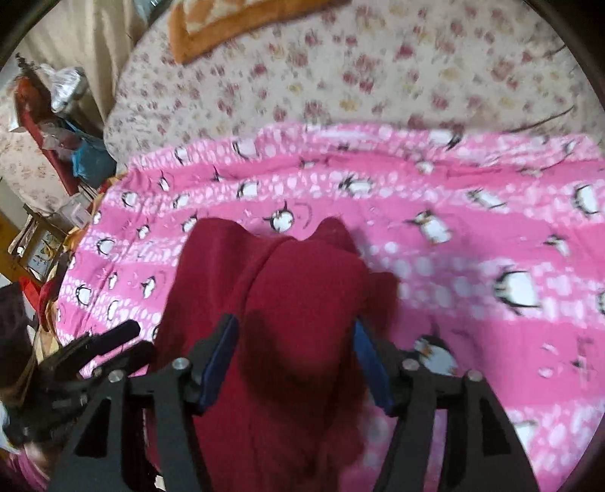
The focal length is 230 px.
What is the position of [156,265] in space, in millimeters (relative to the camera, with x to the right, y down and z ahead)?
(-229, 12, 345)

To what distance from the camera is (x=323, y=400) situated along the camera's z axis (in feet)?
0.378

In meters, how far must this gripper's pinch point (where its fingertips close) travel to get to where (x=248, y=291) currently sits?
0.040

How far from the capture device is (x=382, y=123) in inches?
10.55

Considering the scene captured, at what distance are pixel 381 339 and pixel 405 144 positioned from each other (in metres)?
0.283

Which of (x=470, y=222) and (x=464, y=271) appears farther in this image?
(x=470, y=222)

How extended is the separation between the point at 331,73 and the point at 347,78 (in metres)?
0.029

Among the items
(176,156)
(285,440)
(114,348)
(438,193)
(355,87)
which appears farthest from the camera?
(176,156)

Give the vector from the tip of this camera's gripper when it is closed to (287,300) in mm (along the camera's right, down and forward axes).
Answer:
(-4, -11, 8)

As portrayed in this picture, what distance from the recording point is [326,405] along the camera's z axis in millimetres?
117

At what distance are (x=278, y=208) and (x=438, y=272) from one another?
0.737 feet

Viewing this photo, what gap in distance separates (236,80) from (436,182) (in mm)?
392

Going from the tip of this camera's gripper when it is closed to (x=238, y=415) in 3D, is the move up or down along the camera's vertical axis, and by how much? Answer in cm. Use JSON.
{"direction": "down", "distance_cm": 5.6}

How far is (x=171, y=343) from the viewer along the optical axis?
15.4 cm

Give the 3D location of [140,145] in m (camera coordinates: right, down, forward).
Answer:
(-0.459, -0.342, 0.529)

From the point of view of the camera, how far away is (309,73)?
0.296 meters

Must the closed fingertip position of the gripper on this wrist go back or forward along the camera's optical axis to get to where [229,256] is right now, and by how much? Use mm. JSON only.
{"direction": "forward", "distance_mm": 57}

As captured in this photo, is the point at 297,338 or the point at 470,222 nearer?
the point at 297,338

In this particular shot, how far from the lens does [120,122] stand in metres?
0.528

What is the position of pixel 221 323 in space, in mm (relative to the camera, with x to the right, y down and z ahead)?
(-35, 32, 107)

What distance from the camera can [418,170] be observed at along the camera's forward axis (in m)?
0.270

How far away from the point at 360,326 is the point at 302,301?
40mm

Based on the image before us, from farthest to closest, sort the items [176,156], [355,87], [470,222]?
1. [176,156]
2. [355,87]
3. [470,222]

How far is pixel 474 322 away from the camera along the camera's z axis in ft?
0.463

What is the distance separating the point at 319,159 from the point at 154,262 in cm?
32.6

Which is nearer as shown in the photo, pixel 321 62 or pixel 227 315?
pixel 227 315

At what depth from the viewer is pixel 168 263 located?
333 mm
